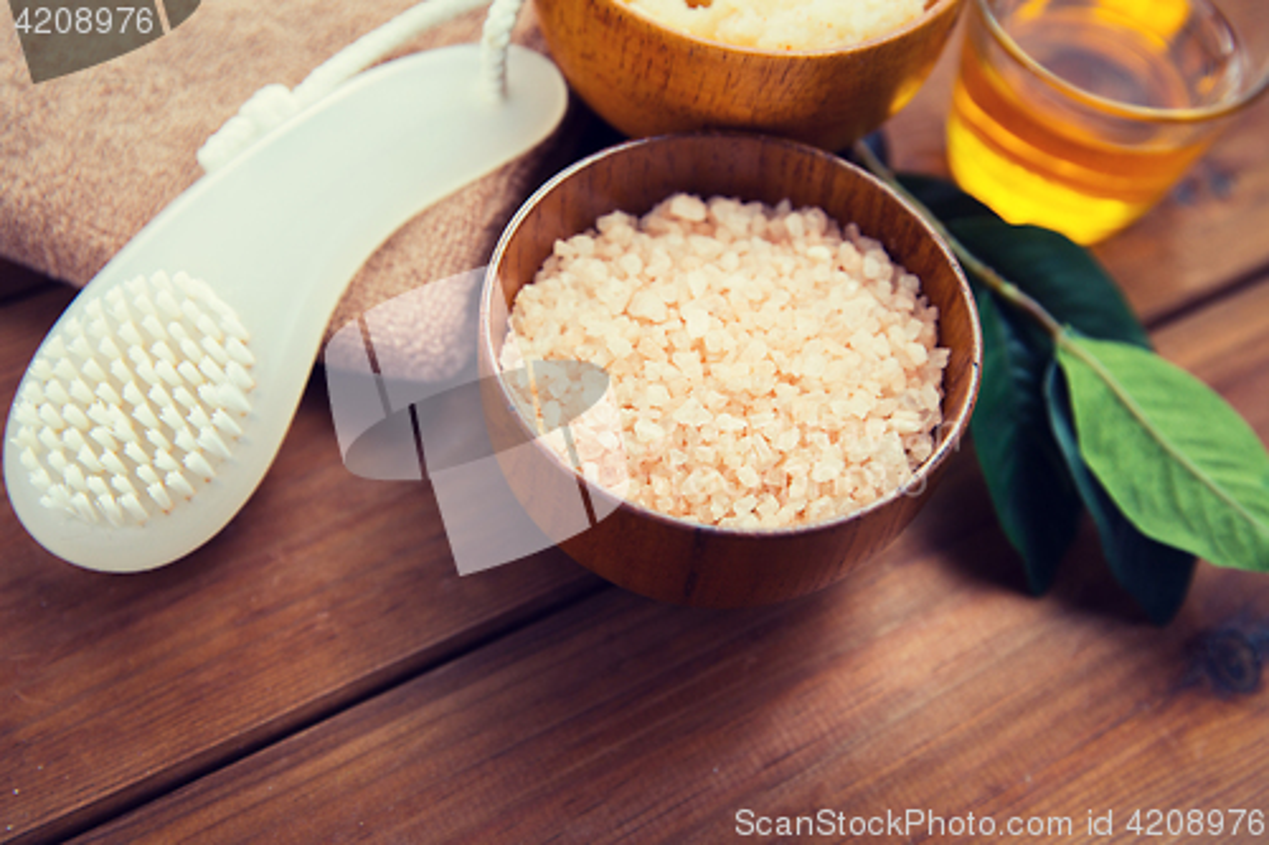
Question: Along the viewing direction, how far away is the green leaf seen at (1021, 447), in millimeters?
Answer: 315 millimeters

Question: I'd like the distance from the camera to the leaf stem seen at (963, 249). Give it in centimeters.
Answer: 33.2 centimeters

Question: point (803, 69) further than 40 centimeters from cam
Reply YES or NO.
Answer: NO

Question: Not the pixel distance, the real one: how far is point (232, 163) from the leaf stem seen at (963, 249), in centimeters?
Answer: 20.1 centimeters

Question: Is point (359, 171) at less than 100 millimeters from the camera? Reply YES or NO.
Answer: NO

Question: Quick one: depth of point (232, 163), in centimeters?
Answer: 30.3 centimeters

